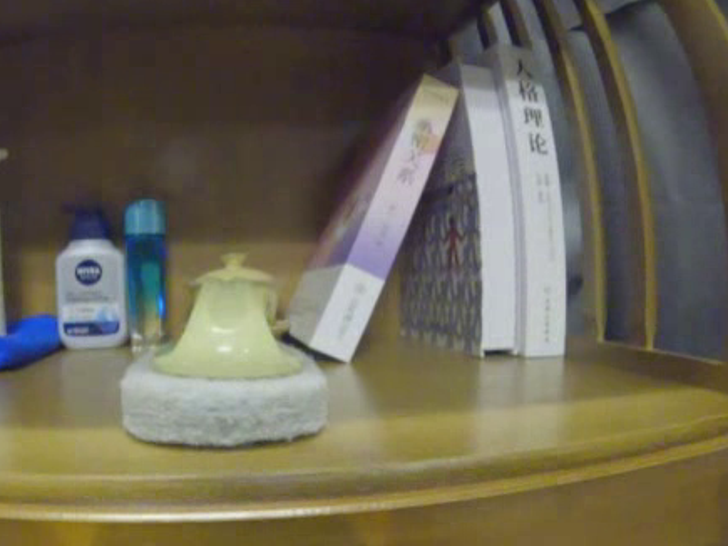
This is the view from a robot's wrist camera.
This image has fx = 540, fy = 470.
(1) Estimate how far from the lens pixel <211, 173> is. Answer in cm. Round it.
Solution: 48
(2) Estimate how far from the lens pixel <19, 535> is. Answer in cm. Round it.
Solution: 10
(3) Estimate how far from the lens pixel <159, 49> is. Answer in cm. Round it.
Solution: 47
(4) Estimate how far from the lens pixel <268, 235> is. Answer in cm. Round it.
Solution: 49
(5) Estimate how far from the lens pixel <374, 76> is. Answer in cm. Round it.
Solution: 53
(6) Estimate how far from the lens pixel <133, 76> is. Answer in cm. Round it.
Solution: 46
